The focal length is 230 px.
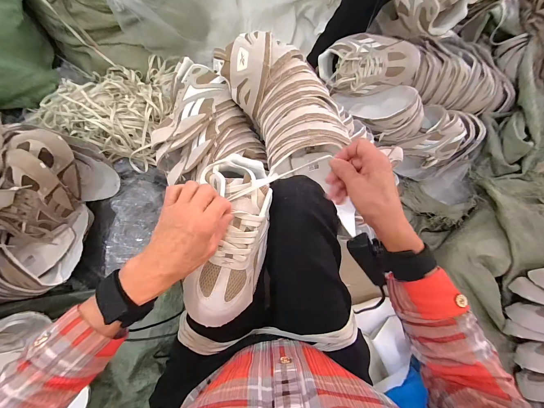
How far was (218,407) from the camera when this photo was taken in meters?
0.192

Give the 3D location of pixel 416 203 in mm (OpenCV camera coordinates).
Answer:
(490, -2, 783)

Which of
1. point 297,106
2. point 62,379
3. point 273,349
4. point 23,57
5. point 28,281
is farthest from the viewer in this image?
point 23,57

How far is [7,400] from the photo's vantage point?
0.193m

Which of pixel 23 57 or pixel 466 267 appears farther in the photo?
pixel 23 57

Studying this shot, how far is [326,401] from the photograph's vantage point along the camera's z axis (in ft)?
0.619

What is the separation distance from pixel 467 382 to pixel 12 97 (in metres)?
1.113

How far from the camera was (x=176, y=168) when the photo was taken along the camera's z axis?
1.605ft

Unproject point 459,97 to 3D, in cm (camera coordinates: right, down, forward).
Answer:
(60.9, -34.4, 74.8)

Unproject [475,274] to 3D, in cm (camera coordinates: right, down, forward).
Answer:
(50.4, 17.5, 57.2)

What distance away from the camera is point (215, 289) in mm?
302

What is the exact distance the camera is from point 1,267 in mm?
528

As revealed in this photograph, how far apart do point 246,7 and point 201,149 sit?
0.801m

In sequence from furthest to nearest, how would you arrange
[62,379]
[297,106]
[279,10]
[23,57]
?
[279,10]
[23,57]
[297,106]
[62,379]

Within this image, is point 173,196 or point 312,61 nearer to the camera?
point 173,196

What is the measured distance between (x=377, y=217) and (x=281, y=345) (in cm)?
20.4

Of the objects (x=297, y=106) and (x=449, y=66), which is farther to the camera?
(x=449, y=66)

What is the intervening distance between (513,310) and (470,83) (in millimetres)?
658

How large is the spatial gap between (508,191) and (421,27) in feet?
1.732

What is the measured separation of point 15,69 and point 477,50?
1.356 m

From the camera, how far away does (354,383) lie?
0.219 meters

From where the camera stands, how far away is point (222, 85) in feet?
1.495

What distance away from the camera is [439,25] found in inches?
24.97
